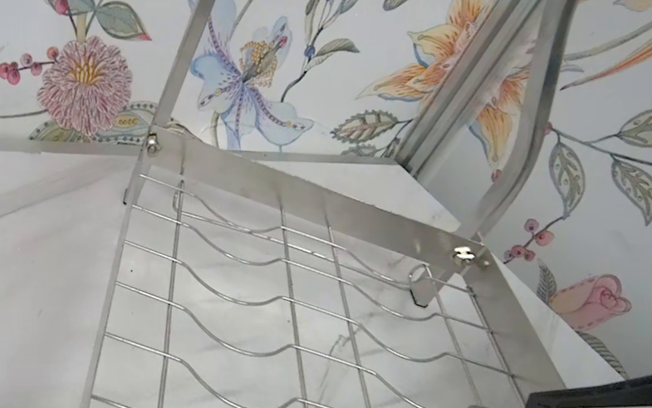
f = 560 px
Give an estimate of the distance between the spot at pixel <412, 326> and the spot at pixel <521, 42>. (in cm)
39.3
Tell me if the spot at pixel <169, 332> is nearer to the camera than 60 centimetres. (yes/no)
yes
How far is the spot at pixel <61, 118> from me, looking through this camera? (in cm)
47.6
